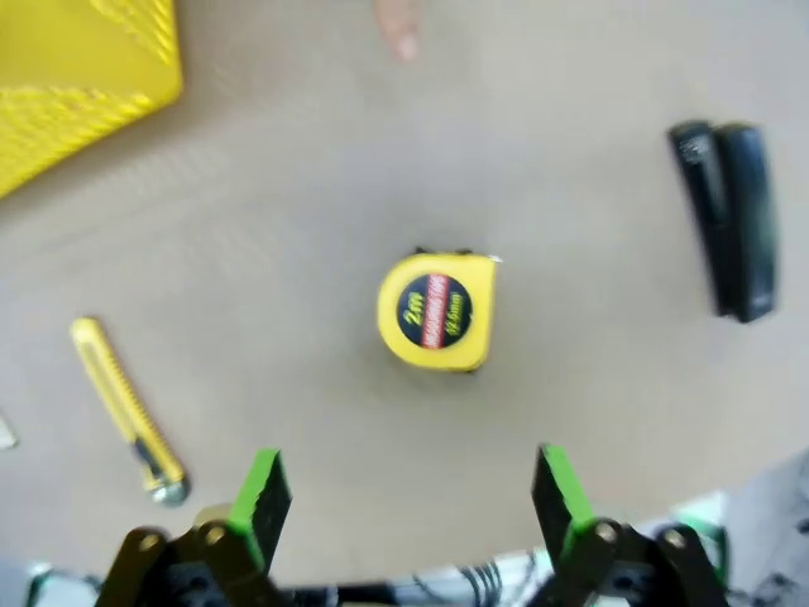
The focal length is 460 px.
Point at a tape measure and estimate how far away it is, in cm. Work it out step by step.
Pixel: (436, 296)
Endpoints: (379, 304), (492, 314)
Apparent span = √((492 - 379)² + (314 - 304)²) = 113 px
Physical span ≈ 5.7 cm
Depth = focal length · physical span / apparent span = 460 · 5.7 / 113 = 23.2 cm
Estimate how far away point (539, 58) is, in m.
0.220
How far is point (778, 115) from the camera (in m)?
0.216
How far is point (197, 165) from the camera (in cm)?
23.9
